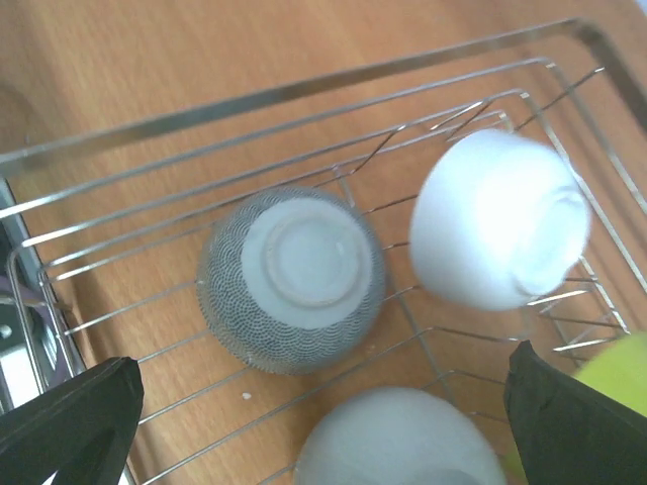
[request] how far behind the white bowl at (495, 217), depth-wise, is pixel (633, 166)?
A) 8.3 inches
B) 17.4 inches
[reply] A) 8.3 inches
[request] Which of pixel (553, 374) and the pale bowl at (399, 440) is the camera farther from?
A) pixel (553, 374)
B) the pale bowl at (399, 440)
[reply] B) the pale bowl at (399, 440)
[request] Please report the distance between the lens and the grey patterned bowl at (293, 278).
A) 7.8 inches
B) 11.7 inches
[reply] A) 7.8 inches
